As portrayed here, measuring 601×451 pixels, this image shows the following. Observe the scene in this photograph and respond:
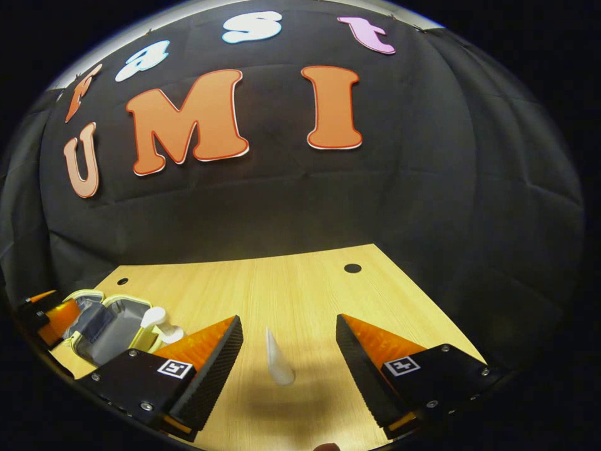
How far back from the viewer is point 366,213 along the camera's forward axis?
0.68m

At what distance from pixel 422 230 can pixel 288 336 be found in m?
0.65

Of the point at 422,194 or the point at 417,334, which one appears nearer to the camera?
the point at 417,334

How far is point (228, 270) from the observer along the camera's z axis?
0.64 m

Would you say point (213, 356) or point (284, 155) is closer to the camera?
point (213, 356)

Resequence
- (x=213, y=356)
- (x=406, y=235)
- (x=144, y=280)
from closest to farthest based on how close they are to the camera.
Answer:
(x=213, y=356), (x=144, y=280), (x=406, y=235)

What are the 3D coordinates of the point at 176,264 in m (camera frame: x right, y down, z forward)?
(-0.496, 0.173, 0.683)

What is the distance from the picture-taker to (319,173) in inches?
22.73

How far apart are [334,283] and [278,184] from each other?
0.36 m

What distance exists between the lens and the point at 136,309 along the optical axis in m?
0.35

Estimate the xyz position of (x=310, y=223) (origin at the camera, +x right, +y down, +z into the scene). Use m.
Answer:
(0.032, -0.006, 0.664)

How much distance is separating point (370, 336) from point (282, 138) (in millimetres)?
541

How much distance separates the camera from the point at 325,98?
473 mm

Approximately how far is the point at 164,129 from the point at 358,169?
23.54 inches

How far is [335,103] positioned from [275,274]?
0.62 metres

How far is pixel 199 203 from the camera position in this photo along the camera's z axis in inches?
22.05

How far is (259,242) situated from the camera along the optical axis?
2.189 feet

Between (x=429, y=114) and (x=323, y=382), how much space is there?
2.953 ft

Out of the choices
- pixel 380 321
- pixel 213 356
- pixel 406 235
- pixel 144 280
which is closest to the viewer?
pixel 213 356

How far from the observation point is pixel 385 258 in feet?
2.09

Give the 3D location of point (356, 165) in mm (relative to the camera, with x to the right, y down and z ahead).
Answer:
(177, -213, 588)

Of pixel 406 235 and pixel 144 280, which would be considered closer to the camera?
pixel 144 280

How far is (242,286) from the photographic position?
54.6 cm
